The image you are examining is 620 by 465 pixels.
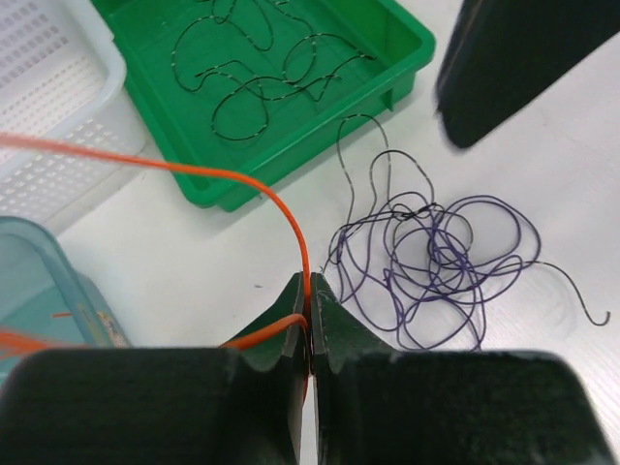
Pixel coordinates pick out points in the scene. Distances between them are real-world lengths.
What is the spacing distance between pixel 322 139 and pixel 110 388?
325 mm

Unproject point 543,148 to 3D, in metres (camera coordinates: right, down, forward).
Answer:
(0.203, -0.079, 0.330)

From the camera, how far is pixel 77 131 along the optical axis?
0.30 m

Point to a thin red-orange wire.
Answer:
(223,173)

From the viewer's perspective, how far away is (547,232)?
1.008ft

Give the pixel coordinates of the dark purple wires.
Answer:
[426,262]

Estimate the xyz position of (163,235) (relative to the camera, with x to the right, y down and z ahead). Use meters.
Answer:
(-0.146, -0.003, 0.371)

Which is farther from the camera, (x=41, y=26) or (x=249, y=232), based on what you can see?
(x=41, y=26)

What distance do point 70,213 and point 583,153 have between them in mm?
483

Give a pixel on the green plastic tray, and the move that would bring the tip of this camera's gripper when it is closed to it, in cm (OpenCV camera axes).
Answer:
(291, 145), offset (-1.5, -9.1, 15.5)

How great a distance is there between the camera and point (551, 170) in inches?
12.69

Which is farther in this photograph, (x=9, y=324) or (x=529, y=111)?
(x=9, y=324)

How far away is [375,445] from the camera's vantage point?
2.8 centimetres

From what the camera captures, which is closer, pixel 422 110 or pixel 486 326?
pixel 486 326

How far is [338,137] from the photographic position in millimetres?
352

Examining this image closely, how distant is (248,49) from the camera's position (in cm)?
42.2

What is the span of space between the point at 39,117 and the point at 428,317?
1.587 feet

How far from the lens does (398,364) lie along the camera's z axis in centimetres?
3.2

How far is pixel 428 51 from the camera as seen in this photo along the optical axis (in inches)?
12.27

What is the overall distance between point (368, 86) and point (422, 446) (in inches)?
12.42
